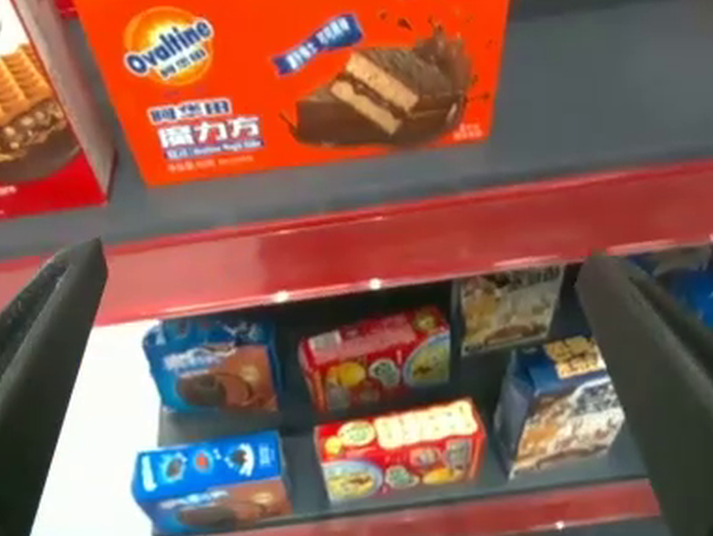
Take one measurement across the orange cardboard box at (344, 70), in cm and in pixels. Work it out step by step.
Actual size ≈ 16.5 cm
Edges: (101, 70), (497, 70)
Apparent size = 497 - 101 = 396 px
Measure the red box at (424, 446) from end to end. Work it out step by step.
Actual size ≈ 14.5 cm
Edges: (321, 466), (484, 435)
Apparent size = sqrt((484 - 321)^2 + (466 - 435)^2) = 166 px
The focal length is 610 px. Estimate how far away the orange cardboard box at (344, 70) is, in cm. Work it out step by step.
Distance from the camera = focal length * actual size / apparent size = 610 * 16.5 / 396 = 25.4 cm
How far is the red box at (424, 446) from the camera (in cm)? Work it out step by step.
Distance from the camera = focal length * actual size / apparent size = 610 * 14.5 / 166 = 53.3 cm
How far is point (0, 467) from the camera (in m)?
0.085
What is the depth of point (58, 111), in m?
0.248
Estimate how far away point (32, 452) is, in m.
0.095
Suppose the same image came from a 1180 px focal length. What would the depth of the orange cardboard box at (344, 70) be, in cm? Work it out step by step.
Distance from the camera = focal length * actual size / apparent size = 1180 * 16.5 / 396 = 49.2 cm
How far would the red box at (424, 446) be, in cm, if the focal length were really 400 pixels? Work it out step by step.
Distance from the camera = focal length * actual size / apparent size = 400 * 14.5 / 166 = 34.9 cm
